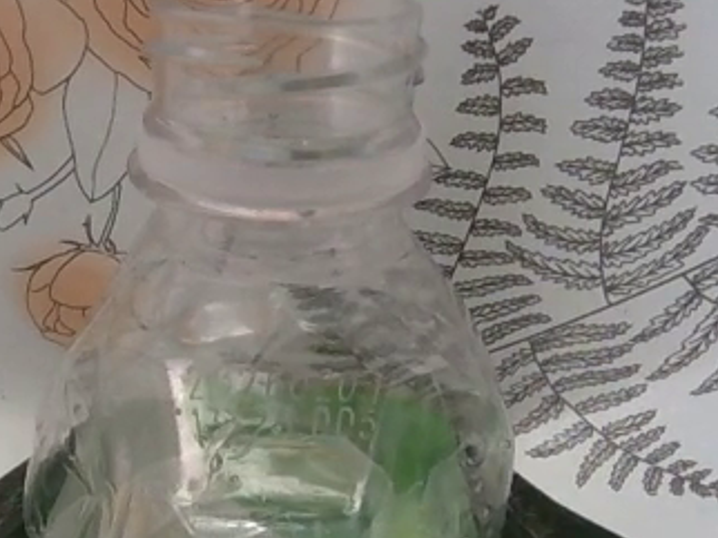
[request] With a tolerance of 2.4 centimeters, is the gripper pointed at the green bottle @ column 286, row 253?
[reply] no
